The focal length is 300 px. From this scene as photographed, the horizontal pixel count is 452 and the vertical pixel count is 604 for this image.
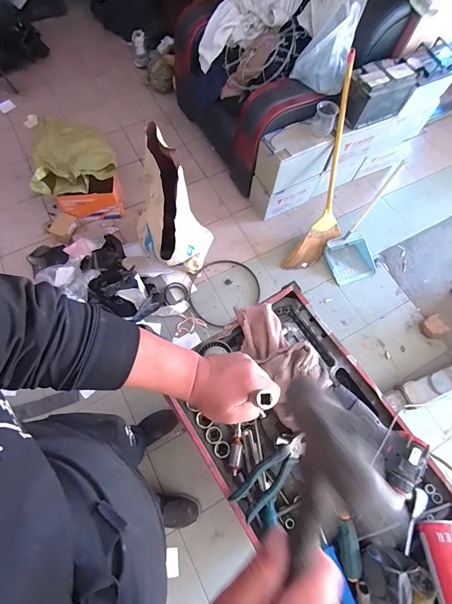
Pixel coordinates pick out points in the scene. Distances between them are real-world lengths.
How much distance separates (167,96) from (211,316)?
1.49 meters

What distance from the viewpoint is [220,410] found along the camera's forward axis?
0.41 meters

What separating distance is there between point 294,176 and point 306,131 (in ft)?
0.64

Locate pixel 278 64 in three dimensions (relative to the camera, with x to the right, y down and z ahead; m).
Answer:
(0.243, -1.096, 1.406)

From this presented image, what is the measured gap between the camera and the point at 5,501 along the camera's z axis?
17.7 cm

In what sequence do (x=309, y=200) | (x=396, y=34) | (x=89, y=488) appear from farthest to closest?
(x=309, y=200) > (x=396, y=34) > (x=89, y=488)

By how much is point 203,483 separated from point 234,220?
1.32 metres

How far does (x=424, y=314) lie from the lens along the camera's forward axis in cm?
157.7

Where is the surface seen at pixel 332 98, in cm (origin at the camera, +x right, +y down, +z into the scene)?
(47.8, -91.7, 137.4)

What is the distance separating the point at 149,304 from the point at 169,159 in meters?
0.66

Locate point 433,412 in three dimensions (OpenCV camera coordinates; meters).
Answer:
(0.954, 0.507, 1.398)

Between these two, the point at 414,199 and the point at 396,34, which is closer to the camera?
the point at 396,34

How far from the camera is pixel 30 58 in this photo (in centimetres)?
205.4

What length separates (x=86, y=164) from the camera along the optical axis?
4.884 ft

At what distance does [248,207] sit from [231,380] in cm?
150.5

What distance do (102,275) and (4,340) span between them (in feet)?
3.97

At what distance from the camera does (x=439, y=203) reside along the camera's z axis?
1.84m

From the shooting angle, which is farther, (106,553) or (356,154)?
(356,154)

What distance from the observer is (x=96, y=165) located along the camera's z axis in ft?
4.93

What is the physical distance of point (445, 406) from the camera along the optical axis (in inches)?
55.57

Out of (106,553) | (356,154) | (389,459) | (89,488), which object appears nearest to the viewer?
(106,553)

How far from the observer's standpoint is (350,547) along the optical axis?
52.3cm

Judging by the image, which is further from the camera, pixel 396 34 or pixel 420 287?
pixel 420 287
